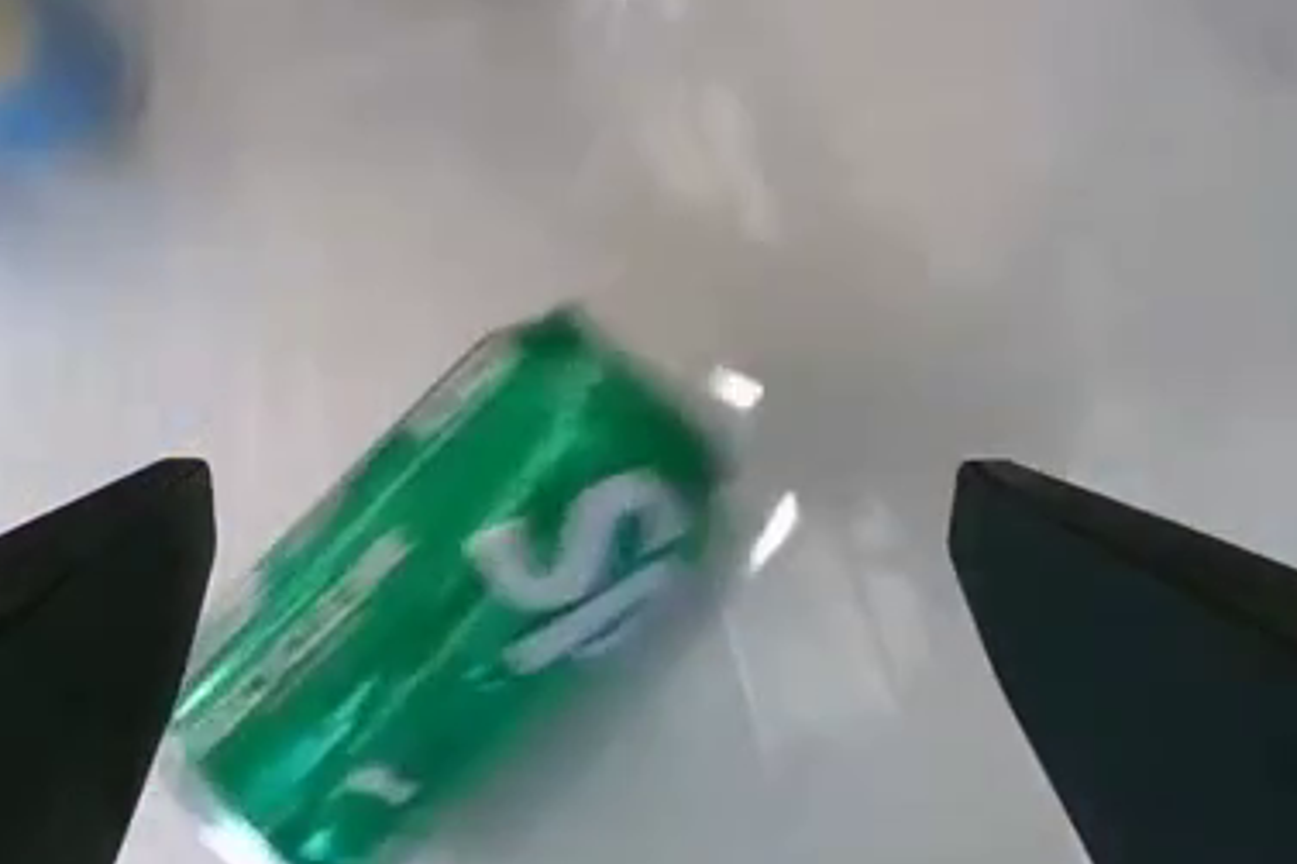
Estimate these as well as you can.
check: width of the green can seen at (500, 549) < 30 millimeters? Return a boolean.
false
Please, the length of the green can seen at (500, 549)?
117 millimeters
